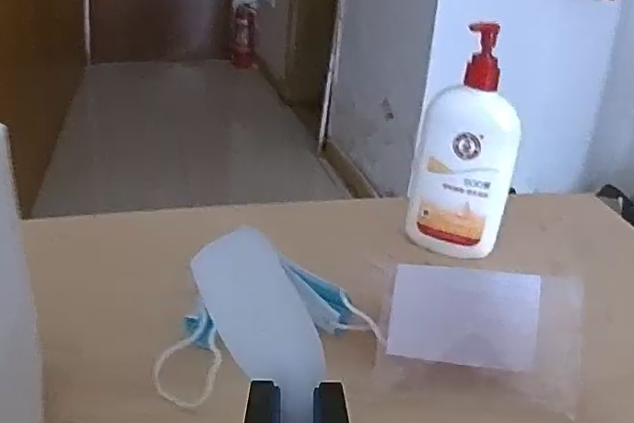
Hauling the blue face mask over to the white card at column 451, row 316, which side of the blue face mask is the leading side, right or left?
right
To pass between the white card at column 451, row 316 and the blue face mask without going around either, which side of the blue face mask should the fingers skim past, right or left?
right
